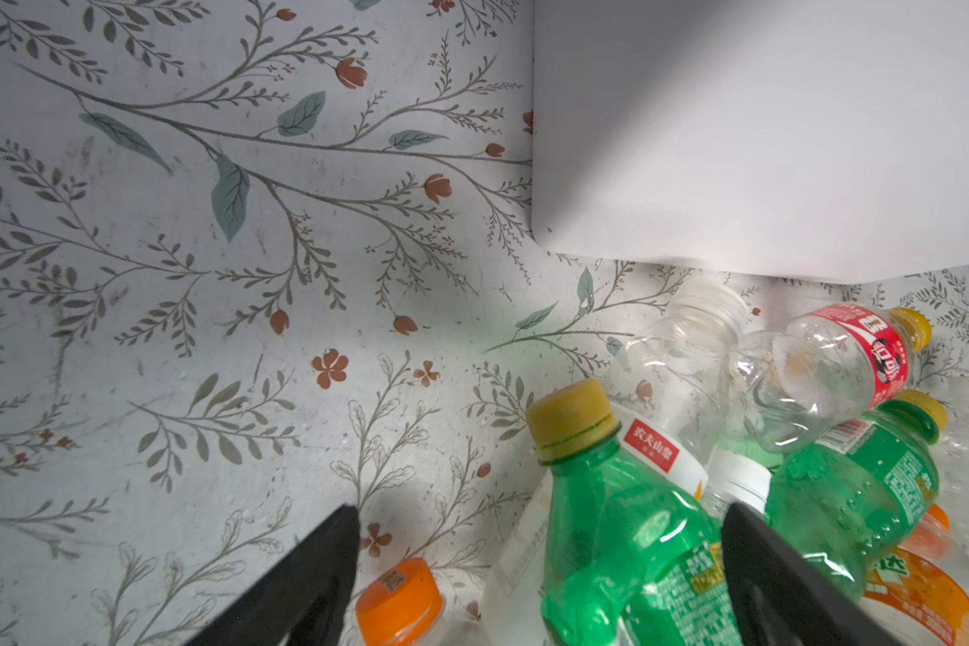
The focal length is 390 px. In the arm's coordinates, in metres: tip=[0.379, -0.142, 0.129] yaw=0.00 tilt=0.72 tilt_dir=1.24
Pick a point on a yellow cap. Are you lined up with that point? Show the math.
Yellow cap: at (573, 421)
Spot straight below the gripper: (473, 459)
Gap right in the picture ≈ 0.020 m
Gap up in the picture ≈ 0.023 m
Picture right, in the arm's axes = (cos(yaw), sin(yaw)) = (cos(0.00), sin(0.00)) = (1.000, 0.000)
Picture up, in the arm's axes = (-sin(yaw), cos(yaw)) = (0.000, 1.000)
Move = gap right × picture right + gap up × picture up = 0.020 × (1.000, 0.000) + 0.023 × (0.000, 1.000) = (0.020, 0.023) m
Target = tip + move = (0.379, -0.142) + (0.020, 0.023) = (0.399, -0.119) m
Distance to move = √(0.020² + 0.023²) = 0.030 m
Lined up (within 0.02 m)? 0.030 ≥ 0.02, so no
